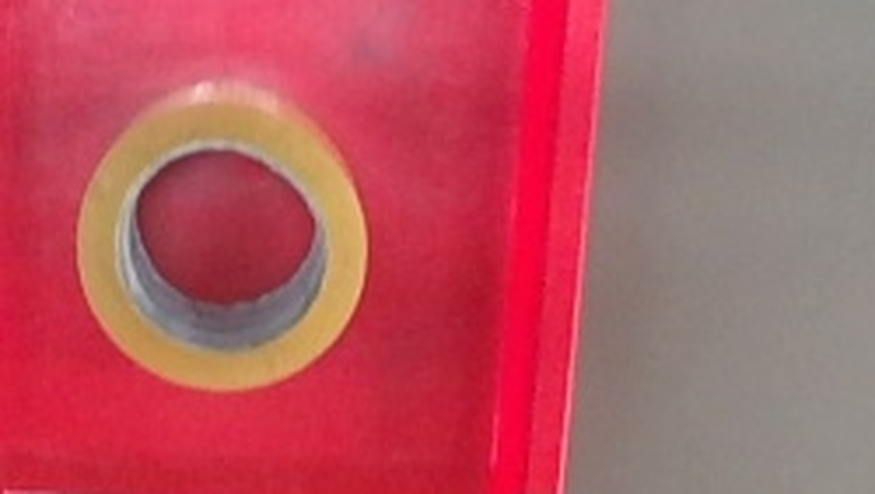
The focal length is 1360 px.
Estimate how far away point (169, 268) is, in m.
0.56
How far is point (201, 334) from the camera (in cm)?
53.2
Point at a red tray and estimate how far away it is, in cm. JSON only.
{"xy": [253, 26], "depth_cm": 54.5}
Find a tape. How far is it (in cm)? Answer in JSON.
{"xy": [190, 341], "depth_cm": 52.1}
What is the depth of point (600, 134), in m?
0.56
